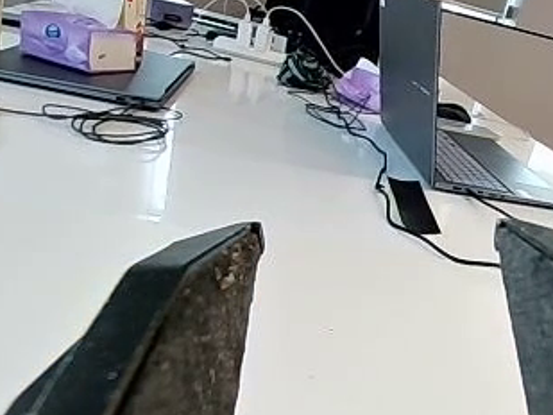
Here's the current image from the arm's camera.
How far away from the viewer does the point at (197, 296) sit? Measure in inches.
3.0 inches
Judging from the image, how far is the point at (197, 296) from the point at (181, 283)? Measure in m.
0.003 metres
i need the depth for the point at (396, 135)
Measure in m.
0.847 metres
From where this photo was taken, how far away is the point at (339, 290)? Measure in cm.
43.1 centimetres
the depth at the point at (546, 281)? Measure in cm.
7.1 centimetres
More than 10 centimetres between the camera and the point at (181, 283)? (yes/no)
no
